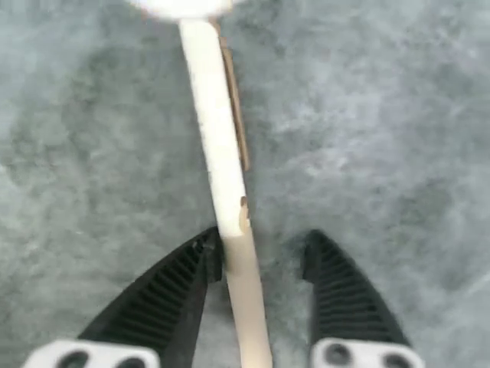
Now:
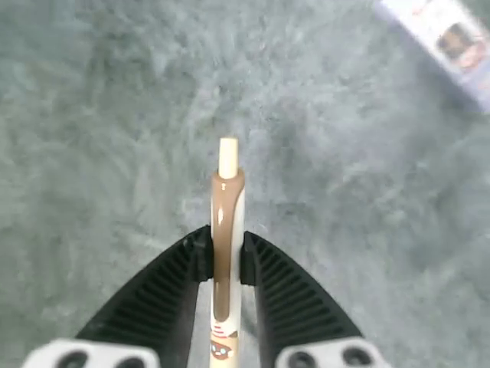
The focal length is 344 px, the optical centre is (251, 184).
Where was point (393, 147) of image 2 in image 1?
out of view
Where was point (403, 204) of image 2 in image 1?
out of view
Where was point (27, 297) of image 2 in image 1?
out of view
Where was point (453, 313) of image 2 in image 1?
out of view
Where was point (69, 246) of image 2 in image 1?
hidden
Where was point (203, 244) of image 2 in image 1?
on the gripper
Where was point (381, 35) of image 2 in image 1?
out of view
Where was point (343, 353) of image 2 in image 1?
on the gripper
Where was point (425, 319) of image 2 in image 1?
out of view
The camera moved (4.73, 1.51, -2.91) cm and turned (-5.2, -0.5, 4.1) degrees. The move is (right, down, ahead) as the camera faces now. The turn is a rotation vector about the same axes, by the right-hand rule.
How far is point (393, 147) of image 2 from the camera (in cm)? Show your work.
Same point in image 1: out of view, so can't triangulate
Depth by eye ≈ 14.8 cm
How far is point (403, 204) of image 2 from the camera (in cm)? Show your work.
Same point in image 1: out of view, so can't triangulate
Depth by eye ≈ 15.7 cm
